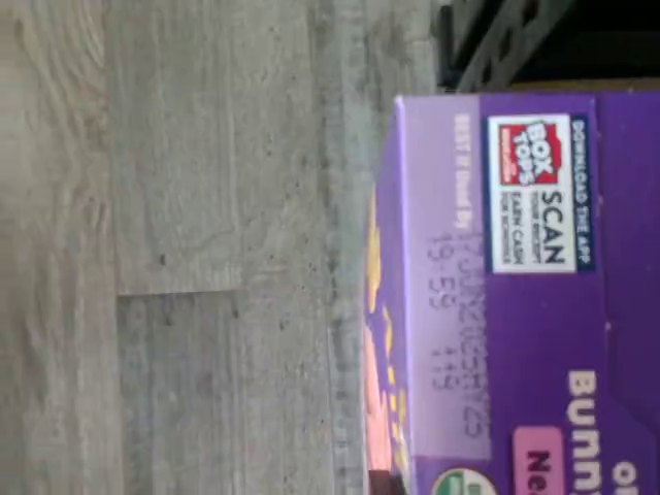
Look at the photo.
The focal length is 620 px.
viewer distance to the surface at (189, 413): 42.3 cm
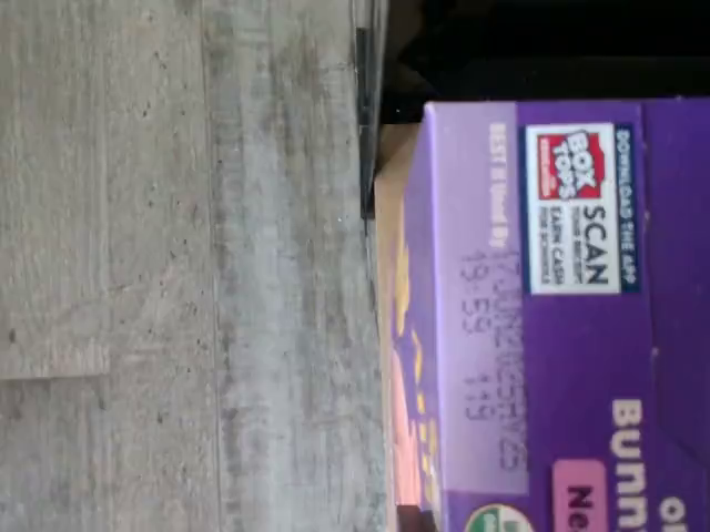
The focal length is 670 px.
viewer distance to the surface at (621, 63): 25.1 cm
